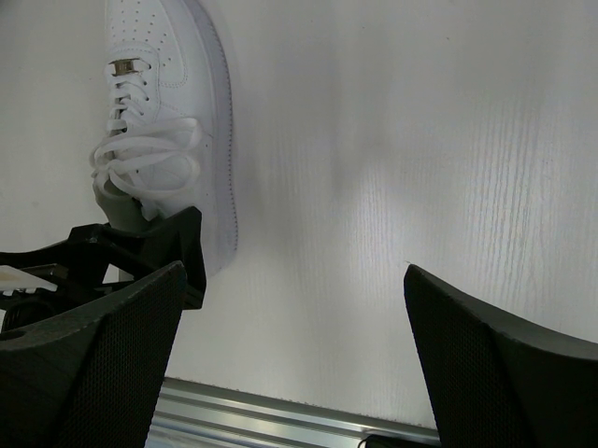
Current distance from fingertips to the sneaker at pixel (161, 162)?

7.2 inches from the fingertips.

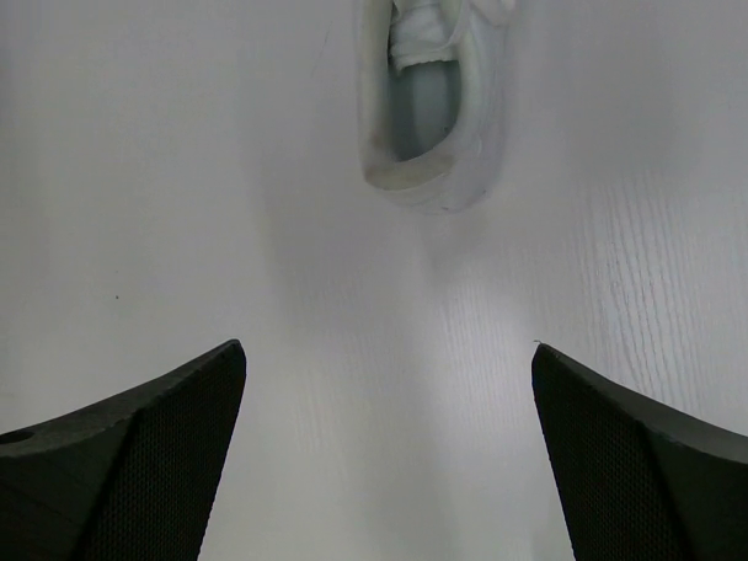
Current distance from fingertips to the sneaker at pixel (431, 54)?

7.0 inches from the fingertips.

